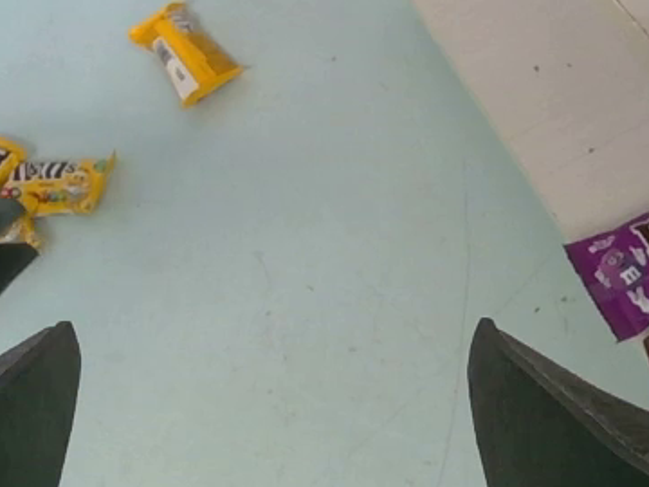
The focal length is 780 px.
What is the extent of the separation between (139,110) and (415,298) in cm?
34.3

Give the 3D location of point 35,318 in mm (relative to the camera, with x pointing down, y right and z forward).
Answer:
(67, -261, 682)

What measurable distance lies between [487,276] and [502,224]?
41 mm

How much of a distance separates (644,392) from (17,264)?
420 millimetres

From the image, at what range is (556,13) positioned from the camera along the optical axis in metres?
0.55

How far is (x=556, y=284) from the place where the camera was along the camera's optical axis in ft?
1.76

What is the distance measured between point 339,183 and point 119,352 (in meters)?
0.23

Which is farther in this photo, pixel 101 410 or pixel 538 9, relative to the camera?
pixel 101 410

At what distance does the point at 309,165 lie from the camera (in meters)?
0.65

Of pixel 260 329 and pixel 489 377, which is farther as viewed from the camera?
pixel 260 329

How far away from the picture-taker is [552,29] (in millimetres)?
540

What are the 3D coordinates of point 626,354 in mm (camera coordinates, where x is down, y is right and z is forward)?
(70, 190, 501)

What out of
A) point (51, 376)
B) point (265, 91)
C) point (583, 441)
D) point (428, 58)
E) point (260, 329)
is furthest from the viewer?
point (265, 91)

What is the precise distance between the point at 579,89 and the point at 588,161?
0.05 meters

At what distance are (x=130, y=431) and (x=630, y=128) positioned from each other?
420 mm

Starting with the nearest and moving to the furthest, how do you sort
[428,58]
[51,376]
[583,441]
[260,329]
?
[583,441] < [51,376] < [260,329] < [428,58]

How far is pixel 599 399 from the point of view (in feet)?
0.35

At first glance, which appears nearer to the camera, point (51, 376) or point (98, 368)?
point (51, 376)

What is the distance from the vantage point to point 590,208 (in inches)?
18.91

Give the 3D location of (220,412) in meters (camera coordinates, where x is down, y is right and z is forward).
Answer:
(0.127, -0.079, 0.582)

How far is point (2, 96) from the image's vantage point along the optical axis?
2.704 feet

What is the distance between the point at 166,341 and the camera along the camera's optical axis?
0.62 metres

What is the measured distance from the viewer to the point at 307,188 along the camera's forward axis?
0.64 meters
